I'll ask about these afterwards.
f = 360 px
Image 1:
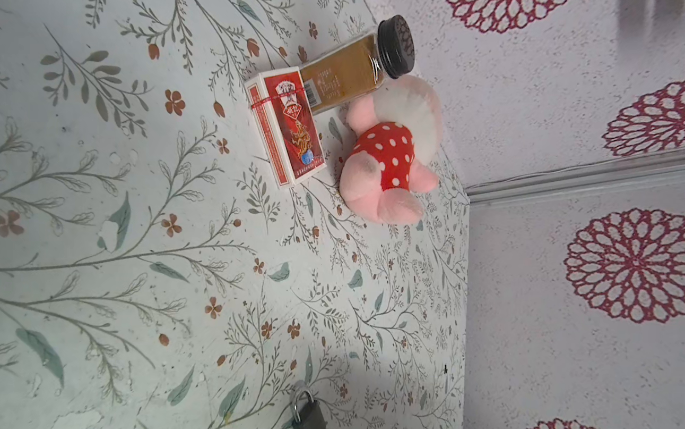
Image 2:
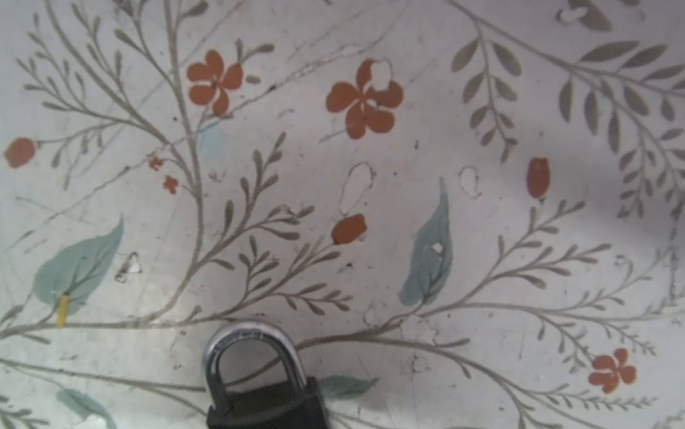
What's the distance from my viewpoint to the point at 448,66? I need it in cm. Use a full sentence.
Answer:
Relative to the camera, the point at 448,66 sits at a depth of 9.2 centimeters.
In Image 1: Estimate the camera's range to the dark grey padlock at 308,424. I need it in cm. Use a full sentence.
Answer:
The estimated depth of the dark grey padlock at 308,424 from the camera is 29.5 centimeters.
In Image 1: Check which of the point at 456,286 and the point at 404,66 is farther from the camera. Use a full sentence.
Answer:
Ranking the point at 456,286 and the point at 404,66 by depth, the farther comes out as the point at 456,286.
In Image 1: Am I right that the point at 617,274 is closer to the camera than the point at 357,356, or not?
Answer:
No
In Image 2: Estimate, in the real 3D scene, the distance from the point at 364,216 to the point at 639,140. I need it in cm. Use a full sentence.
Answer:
The estimated distance from the point at 639,140 to the point at 364,216 is 7.0 centimeters.
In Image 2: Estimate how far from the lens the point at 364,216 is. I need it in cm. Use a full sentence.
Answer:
As far as I can tell, the point at 364,216 is 9.5 centimeters from the camera.
